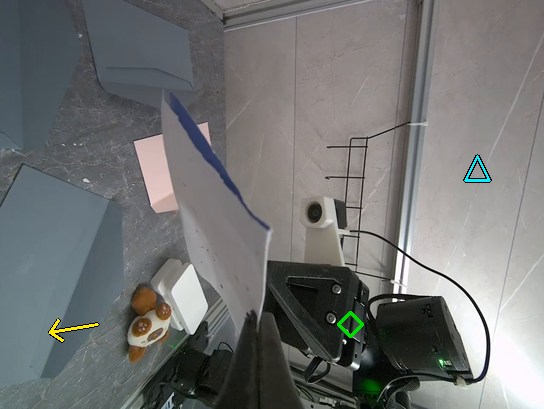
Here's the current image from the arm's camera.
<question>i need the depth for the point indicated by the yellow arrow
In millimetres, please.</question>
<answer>about 287mm</answer>
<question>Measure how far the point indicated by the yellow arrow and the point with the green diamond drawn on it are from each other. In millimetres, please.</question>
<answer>about 363mm</answer>
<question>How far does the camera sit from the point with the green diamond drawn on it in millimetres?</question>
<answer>about 188mm</answer>
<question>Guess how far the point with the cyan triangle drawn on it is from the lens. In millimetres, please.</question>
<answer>about 549mm</answer>
